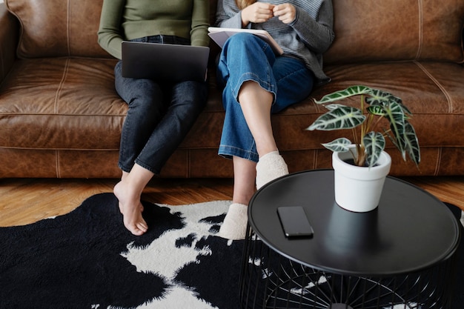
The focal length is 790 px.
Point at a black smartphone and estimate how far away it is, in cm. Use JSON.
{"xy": [294, 221], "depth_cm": 211.3}
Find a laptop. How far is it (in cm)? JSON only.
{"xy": [164, 61], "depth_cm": 282.5}
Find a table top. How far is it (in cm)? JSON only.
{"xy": [356, 233], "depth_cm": 208.6}
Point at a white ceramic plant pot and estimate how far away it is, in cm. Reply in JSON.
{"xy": [359, 182], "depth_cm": 210.5}
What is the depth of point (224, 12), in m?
3.245
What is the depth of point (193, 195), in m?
3.090
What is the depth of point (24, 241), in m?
2.721
